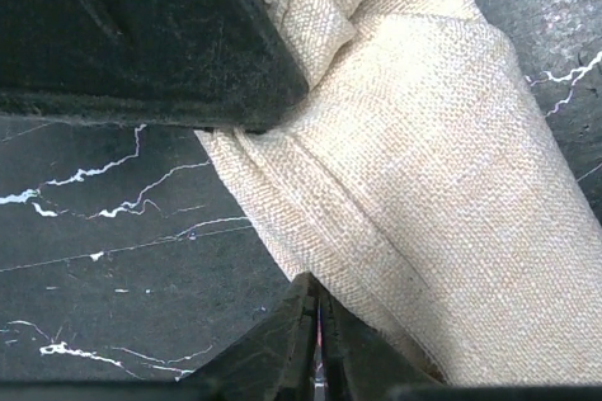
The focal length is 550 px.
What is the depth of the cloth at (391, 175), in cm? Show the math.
Physical size ≈ 7.4 cm
Endpoints: (263, 241), (535, 103)
Size in the image = √((535 − 263)² + (241 − 103)²) = 305 px
Depth = focal length × physical size / size in the image = 550 × 7.4 / 305 = 13.3 cm
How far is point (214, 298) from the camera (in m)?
0.160
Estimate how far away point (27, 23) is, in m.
0.073
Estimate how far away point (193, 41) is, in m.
0.091
